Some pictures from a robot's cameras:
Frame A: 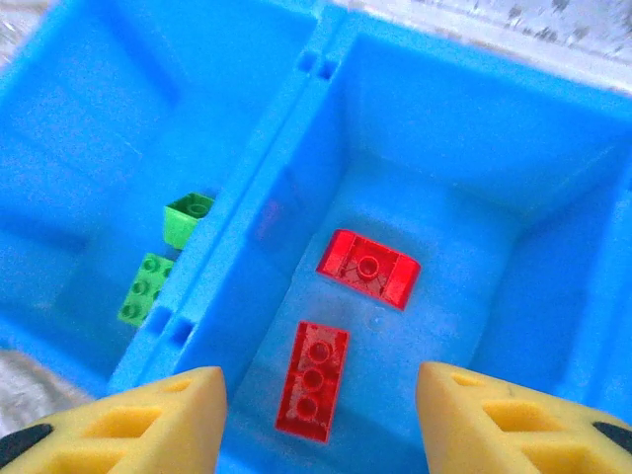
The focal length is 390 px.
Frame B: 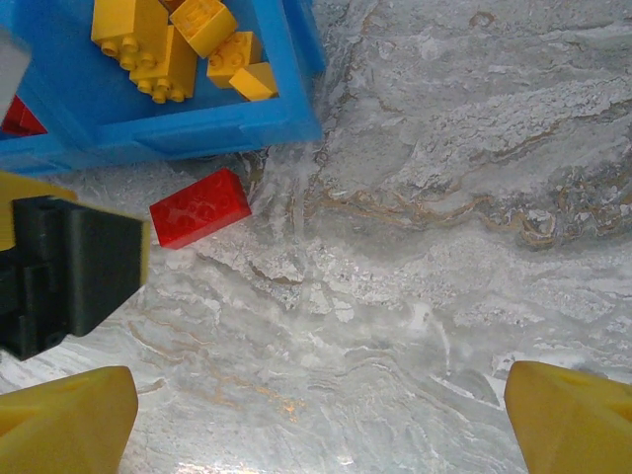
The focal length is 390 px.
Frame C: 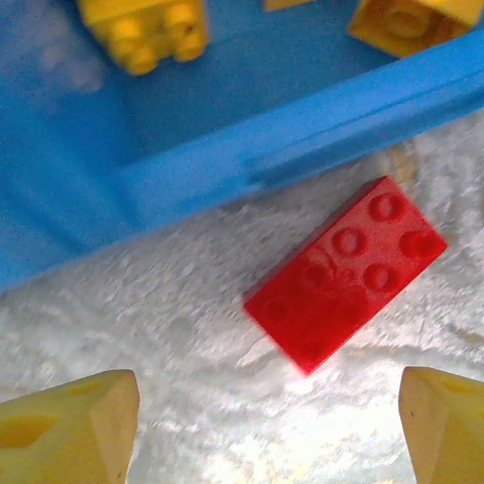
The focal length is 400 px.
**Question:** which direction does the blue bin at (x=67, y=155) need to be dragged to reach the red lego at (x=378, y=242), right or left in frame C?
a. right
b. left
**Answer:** a.

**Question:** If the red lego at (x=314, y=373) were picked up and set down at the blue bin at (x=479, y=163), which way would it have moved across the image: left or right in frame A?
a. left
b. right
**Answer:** b.

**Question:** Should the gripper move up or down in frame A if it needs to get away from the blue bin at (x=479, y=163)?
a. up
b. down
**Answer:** b.

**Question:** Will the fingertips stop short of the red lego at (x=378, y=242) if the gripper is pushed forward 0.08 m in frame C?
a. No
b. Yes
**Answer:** a.

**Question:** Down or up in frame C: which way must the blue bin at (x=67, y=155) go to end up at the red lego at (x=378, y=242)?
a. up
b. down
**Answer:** b.

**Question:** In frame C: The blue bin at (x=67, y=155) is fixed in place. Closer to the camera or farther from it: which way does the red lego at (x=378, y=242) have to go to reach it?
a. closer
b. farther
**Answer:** a.

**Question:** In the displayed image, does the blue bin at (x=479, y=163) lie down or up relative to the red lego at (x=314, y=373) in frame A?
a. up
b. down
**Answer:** a.

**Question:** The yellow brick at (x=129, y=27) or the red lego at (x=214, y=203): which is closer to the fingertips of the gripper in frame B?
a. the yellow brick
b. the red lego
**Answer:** b.

